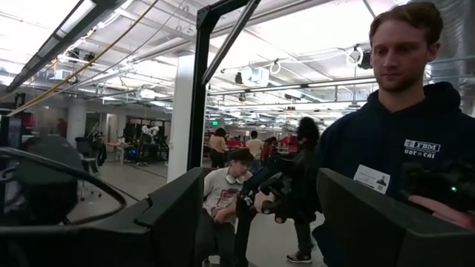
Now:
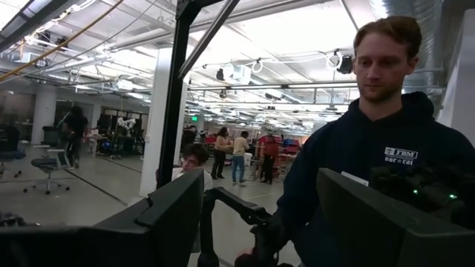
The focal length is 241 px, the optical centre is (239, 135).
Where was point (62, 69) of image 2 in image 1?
[90, 83]
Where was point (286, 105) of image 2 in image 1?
[307, 105]
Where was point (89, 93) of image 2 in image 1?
[115, 104]
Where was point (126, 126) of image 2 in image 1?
[150, 133]
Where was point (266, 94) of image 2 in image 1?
[285, 95]
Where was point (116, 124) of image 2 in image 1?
[141, 132]
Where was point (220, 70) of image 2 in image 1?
[238, 73]
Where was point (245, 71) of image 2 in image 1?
[263, 73]
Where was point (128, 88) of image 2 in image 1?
[151, 97]
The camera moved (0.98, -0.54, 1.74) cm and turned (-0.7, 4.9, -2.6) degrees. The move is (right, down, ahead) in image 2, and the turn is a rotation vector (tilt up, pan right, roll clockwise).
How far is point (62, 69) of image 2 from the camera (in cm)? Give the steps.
Same point in image 1: (90, 83)
Lens distortion: small
With the camera's turn undone = (90, 83) rotated by (0.7, -4.9, 2.6) degrees = (62, 69)
Disparity in x = 62 - 62 = 0 px, too small to triangulate
Depth by eye ≈ 531.0 cm
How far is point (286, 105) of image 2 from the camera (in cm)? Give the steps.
Same point in image 1: (307, 105)
Lens distortion: small
With the camera's turn undone = (307, 105) rotated by (0.7, -4.9, 2.6) degrees = (287, 105)
Disparity in x = 287 - 286 = 1 px, too small to triangulate
Depth by eye ≈ 554.0 cm
